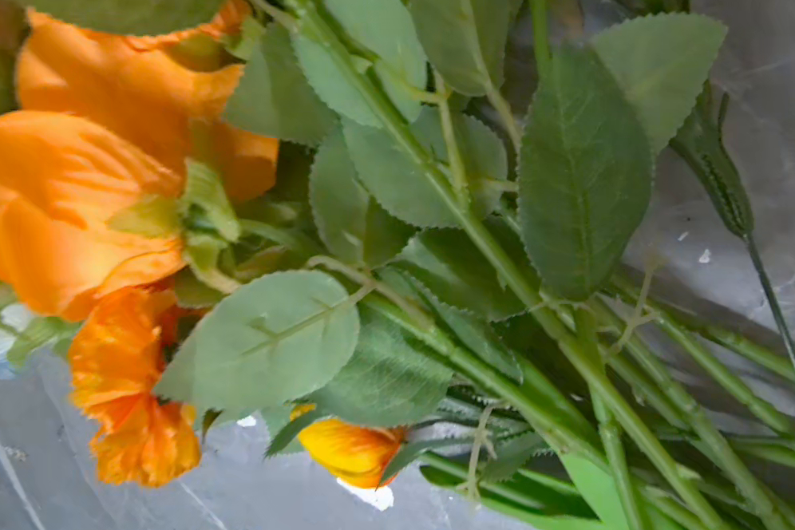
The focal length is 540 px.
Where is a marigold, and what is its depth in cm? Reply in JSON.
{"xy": [145, 447], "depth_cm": 16.1}
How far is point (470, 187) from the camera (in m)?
0.144
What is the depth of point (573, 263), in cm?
14.5
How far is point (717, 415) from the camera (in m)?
0.189
